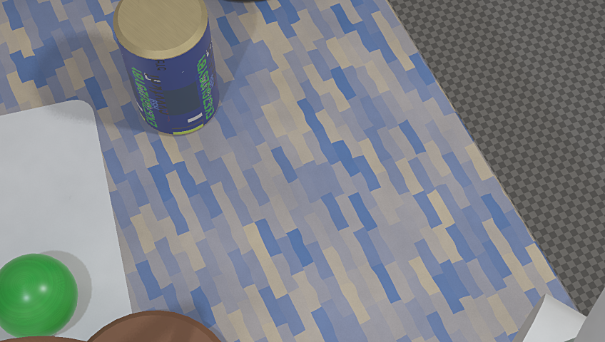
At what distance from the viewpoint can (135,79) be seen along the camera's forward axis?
2.214 ft

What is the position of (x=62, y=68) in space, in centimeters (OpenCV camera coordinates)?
(-19.8, -8.5, 76.6)

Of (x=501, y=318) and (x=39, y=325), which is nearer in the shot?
(x=39, y=325)

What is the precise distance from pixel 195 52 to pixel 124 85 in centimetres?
13.5

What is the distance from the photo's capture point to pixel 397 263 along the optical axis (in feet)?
2.29

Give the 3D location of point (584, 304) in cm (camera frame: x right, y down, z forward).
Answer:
(40.2, 19.1, 132.3)

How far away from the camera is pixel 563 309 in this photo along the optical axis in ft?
1.73

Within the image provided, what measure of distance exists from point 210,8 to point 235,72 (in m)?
0.07

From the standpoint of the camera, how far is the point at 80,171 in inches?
28.61

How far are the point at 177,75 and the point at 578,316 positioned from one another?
0.32m

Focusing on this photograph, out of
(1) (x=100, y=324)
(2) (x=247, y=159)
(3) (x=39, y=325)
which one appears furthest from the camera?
(2) (x=247, y=159)

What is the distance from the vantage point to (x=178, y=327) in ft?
2.15

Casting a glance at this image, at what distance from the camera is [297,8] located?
2.603 feet

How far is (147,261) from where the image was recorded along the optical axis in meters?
0.70

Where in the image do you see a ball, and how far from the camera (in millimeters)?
(36, 296), 624 millimeters

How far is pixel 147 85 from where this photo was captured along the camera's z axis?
670 mm

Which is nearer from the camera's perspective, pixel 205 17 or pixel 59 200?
pixel 205 17

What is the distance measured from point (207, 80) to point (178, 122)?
0.151ft

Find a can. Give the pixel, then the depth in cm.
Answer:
(169, 62), 63.9 cm
